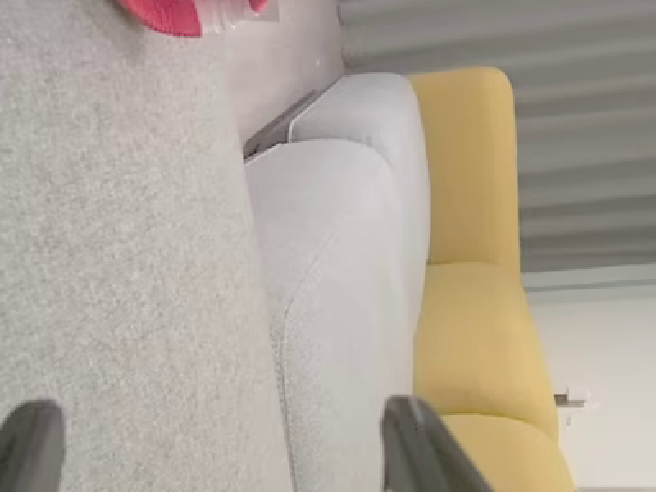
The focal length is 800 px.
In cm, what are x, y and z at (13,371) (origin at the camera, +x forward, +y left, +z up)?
(16.8, 6.9, -2.7)

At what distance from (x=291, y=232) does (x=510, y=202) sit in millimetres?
2278

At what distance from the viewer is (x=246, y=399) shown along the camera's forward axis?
0.34 metres

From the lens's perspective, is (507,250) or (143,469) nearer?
(143,469)

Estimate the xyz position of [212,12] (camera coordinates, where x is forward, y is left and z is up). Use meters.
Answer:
(0.266, 0.037, 0.074)

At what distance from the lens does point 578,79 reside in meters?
3.74

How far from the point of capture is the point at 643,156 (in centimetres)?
380.3

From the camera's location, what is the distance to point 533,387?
6.434 ft

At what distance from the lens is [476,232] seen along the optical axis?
2997 millimetres

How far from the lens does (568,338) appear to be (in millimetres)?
3063

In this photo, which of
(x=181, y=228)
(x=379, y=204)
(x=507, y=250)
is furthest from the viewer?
(x=507, y=250)

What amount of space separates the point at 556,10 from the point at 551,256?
42.49 inches

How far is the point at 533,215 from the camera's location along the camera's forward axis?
154.40 inches

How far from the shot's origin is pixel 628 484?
2.05 m

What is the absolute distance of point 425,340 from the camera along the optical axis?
2.19 m

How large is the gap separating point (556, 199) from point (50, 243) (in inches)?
152.20

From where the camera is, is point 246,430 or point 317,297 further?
point 317,297

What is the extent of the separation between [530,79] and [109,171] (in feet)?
12.21

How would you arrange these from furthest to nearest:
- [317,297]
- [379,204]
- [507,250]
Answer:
[507,250] > [379,204] > [317,297]

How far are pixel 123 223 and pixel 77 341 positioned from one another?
47 millimetres

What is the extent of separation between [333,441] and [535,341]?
5.353 feet

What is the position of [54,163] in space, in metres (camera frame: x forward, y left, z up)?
(0.197, 0.068, 0.021)

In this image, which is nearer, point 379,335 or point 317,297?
point 317,297
